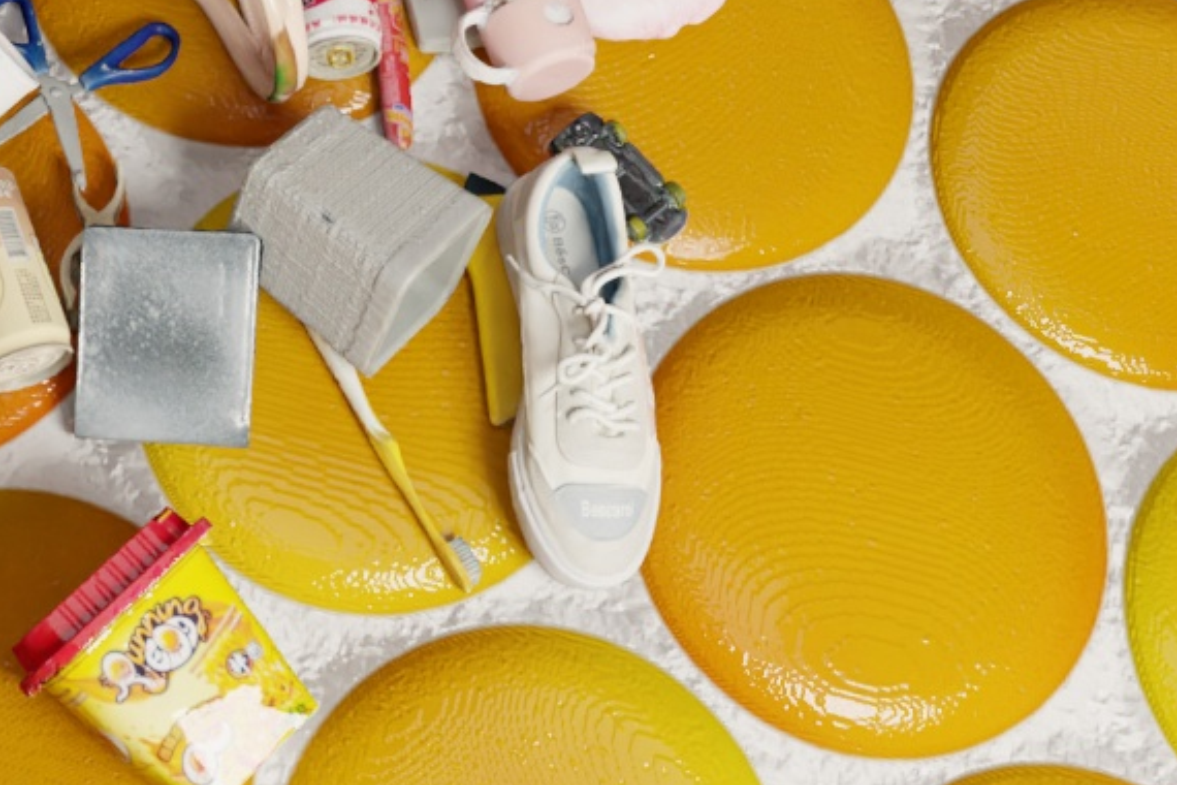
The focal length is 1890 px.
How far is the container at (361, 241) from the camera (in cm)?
104.2
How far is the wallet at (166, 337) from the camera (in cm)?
102.4
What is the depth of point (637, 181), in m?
1.089
